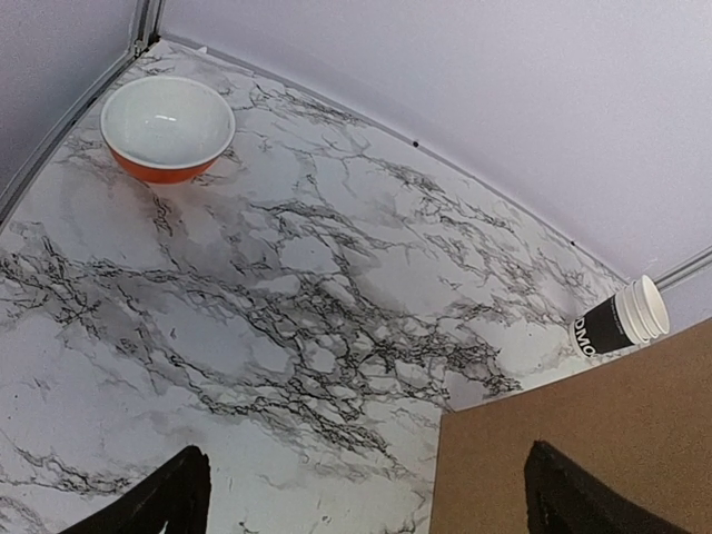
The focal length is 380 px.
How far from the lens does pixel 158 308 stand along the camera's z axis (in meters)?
0.25

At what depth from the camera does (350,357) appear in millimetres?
318

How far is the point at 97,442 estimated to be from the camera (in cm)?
19.0

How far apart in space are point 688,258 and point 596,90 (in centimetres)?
59.1

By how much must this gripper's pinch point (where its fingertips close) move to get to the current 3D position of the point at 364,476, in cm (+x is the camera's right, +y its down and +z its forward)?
(0.0, 10.9, 17.9)

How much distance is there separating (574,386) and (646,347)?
0.06 m

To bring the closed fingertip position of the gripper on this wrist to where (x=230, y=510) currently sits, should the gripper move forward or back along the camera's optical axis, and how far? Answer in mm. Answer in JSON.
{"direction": "forward", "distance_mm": 121}

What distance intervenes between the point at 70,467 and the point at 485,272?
477mm

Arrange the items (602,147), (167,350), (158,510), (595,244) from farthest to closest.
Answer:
(595,244) → (602,147) → (167,350) → (158,510)

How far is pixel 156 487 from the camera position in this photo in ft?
0.22

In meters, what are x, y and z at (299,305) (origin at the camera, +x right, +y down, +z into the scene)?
(-0.054, 0.027, 0.317)

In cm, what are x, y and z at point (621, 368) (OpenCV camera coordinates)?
(16.2, 5.9, 19.2)

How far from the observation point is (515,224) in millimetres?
571

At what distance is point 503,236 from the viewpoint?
53.2cm

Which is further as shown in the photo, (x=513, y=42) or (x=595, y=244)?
(x=595, y=244)

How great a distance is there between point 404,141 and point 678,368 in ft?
1.55

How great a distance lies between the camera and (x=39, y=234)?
0.727ft

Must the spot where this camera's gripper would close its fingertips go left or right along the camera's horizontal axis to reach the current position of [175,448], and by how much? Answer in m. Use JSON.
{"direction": "left", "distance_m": 0.129}

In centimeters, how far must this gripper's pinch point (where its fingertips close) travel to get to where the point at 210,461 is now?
18.6

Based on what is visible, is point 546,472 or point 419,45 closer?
point 546,472

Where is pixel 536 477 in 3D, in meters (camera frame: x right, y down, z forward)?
(0.047, 0.055, 0.084)

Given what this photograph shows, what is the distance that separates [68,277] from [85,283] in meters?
0.01

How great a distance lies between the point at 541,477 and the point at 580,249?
30.61 inches

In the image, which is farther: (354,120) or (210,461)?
(354,120)

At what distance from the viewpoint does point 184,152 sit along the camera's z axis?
11.94 inches

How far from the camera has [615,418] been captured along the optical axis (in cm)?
17.9

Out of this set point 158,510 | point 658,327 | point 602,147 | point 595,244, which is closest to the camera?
point 158,510
